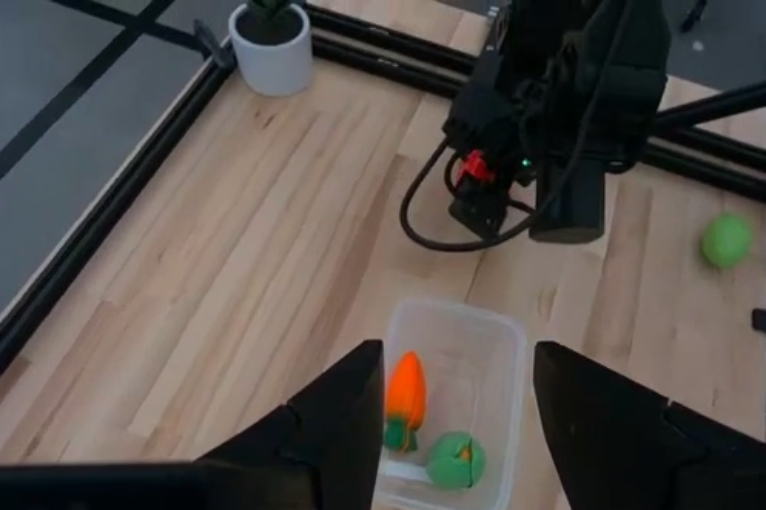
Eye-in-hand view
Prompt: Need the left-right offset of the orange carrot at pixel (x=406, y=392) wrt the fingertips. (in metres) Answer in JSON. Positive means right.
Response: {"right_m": -0.021}

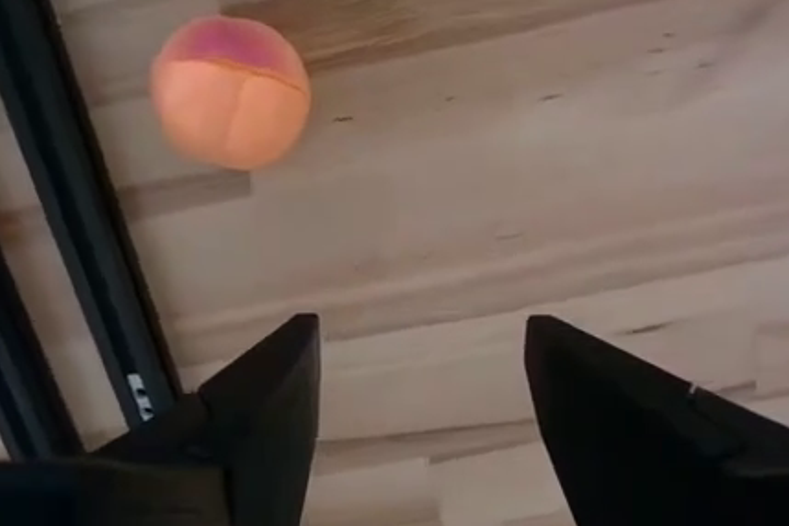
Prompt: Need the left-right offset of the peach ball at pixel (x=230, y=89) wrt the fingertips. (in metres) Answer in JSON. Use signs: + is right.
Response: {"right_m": -0.055}

